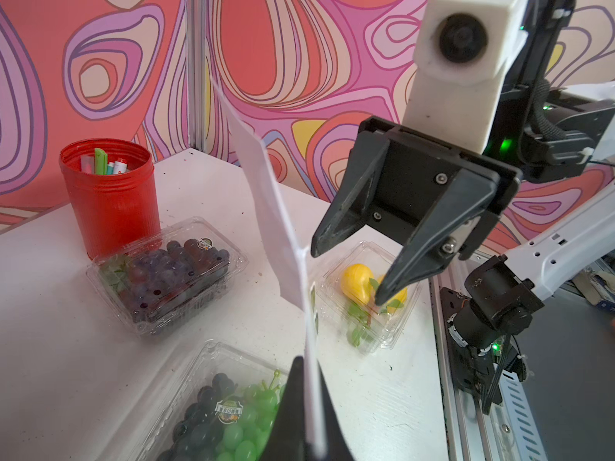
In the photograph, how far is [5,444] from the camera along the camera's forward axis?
0.778 feet

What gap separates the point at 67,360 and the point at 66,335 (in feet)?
0.105

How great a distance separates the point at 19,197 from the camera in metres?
0.429

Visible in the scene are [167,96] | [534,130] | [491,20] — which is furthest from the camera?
[167,96]

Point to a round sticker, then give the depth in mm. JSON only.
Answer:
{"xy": [228, 411], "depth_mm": 243}

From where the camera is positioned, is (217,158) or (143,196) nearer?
(143,196)

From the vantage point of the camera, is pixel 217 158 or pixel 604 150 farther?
pixel 217 158

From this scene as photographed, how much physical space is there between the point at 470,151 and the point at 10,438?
1.477 feet

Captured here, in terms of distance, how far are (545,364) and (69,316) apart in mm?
749

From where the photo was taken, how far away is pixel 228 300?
40.6cm

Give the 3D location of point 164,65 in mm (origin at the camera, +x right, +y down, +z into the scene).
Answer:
(-344, -371, 608)

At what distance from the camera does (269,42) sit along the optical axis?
618 mm

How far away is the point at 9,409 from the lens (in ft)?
0.836

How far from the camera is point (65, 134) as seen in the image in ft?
1.517

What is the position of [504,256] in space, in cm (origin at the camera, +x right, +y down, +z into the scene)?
(29.9, 3.7, 39.7)

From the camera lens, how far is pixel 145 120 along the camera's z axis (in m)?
0.610

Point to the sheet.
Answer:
(273, 207)

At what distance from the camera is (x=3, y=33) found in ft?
1.151

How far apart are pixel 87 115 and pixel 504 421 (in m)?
0.845
